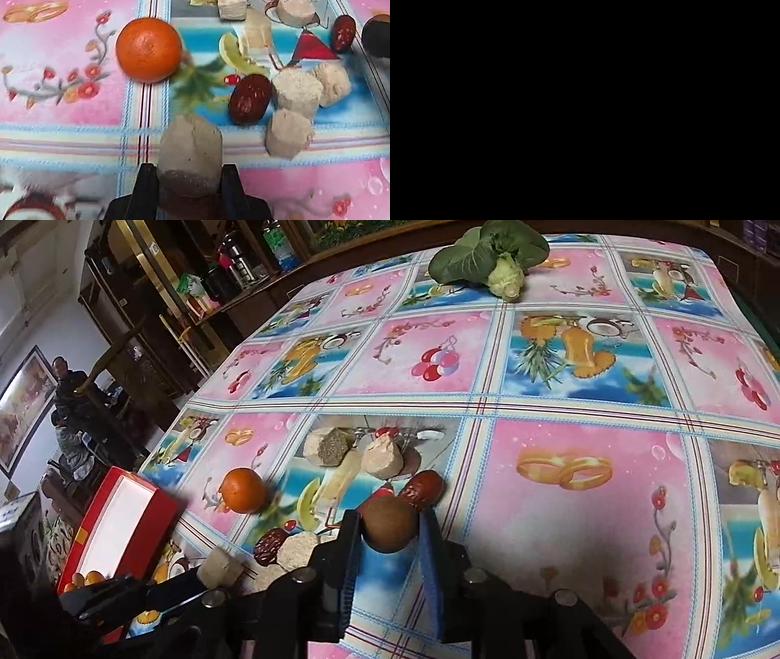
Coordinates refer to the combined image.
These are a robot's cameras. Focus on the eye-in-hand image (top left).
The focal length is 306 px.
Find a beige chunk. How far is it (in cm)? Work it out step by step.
Pixel: (190, 160)
Edge pixels: (184, 197), (197, 115)
Size in the image = √((197 - 184)² + (197 - 115)²) = 83 px
Physical size ≈ 3.4 cm
Distance from the camera = focal length · physical size / size in the image = 306 · 3.4 / 83 = 12.5 cm
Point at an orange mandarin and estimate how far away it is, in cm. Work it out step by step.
Pixel: (148, 49)
Edge pixels: (115, 50), (183, 50)
Size in the image = 183 - 115 = 68 px
Physical size ≈ 3.4 cm
Distance from the camera = focal length · physical size / size in the image = 306 · 3.4 / 68 = 15.3 cm
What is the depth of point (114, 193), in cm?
12.6
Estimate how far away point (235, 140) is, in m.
0.145
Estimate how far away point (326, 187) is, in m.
0.130
